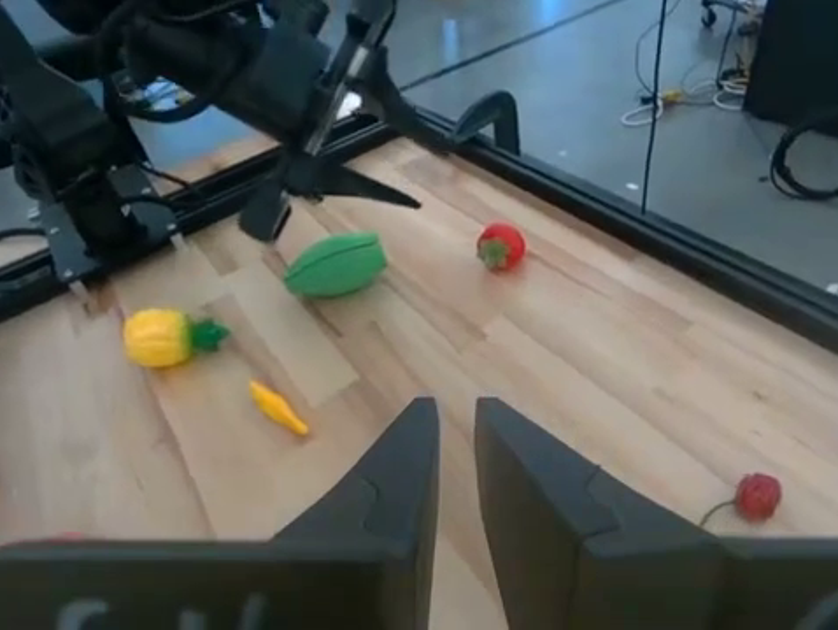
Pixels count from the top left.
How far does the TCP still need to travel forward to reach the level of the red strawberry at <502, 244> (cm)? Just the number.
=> 36.2
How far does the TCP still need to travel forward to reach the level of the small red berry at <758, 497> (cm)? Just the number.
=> 14.8
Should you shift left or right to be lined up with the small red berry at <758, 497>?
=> right
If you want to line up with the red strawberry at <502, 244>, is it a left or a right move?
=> right
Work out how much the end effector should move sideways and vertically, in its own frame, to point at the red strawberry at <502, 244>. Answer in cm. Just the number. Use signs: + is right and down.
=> [6.5, 5.2]
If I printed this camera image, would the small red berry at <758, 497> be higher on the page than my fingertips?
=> no
